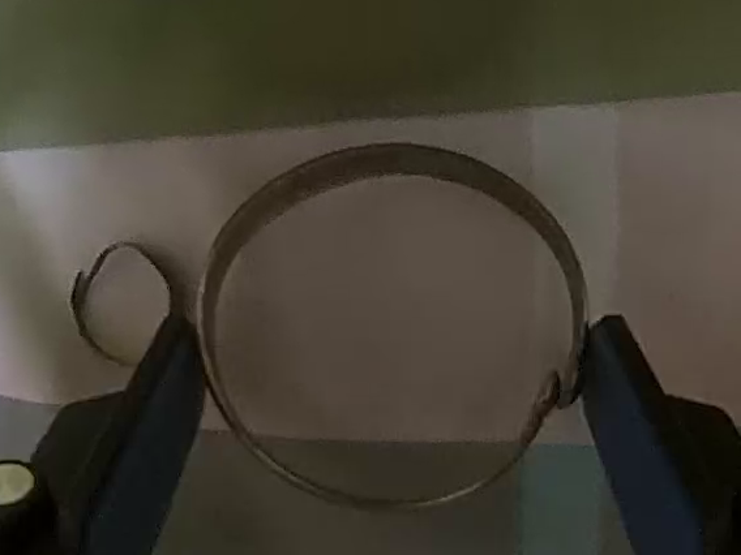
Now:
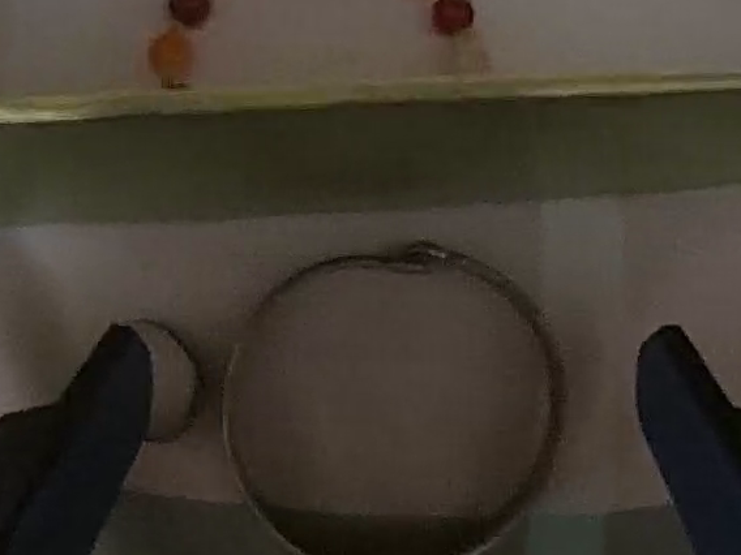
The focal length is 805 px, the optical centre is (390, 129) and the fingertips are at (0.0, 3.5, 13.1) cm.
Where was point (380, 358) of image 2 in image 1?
[365, 272]
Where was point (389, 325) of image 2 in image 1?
[373, 237]
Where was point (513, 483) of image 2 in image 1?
[507, 407]
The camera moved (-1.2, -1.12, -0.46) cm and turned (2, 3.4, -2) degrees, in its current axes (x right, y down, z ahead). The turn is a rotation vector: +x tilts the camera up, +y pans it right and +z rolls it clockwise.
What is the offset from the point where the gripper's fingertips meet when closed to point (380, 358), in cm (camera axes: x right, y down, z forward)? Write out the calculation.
Same point in image 1: (365, 272)
Lens distortion: small
With the camera's turn undone = (365, 272) rotated by (-2, -3.4, 2) degrees = (311, 300)
Shift in x = 311 - 380 = -69 px
Pixels from centre = 311 - 390 = -79 px
Depth = (focal length * move right - pixels from centre * move ahead) / shift = (805 * (-1.2) - (-79) * (-0.46)) / (-69) = (-966 - 36.34) / (-69) = -1002.34 / (-69) = 14.5 cm
Right of the camera = (x - centre x) * depth / focal length = (380 - 390) * 14.5 / 805 = -0.2 cm
Down from the camera = (y - centre y) * depth / focal length = (358 - 129) * 14.5 / 805 = 4.1 cm
From the fingertips = (right, down, depth) - fingertips = (-0.2, 4.1, 14.5) - (0.0, 3.5, 13.1) = (-0.2, 0.6, 1.4) cm
If I closed now, would that point be between the fingertips? maybe
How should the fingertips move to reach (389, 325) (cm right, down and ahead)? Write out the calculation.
Same point in image 1: (373, 237)
Lens distortion: small
With the camera's turn undone = (373, 237) rotated by (-2, -3.4, 2) degrees = (321, 265)
Shift in x = 321 - 389 = -68 px
Pixels from centre = 321 - 390 = -69 px
Depth = (focal length * move right - pixels from centre * move ahead) / shift = (805 * (-1.2) - (-69) * (-0.46)) / (-68) = (-966 - 31.74) / (-68) = -997.74 / (-68) = 14.7 cm
Right of the camera = (x - centre x) * depth / focal length = (389 - 390) * 14.7 / 805 = 0.0 cm
Down from the camera = (y - centre y) * depth / focal length = (325 - 129) * 14.7 / 805 = 3.6 cm
From the fingertips = (right, down, depth) - fingertips = (0.0, 3.6, 14.7) - (0.0, 3.5, 13.1) = (0.0, 0.1, 1.6) cm
If I closed now, would that point be between the fingertips? no
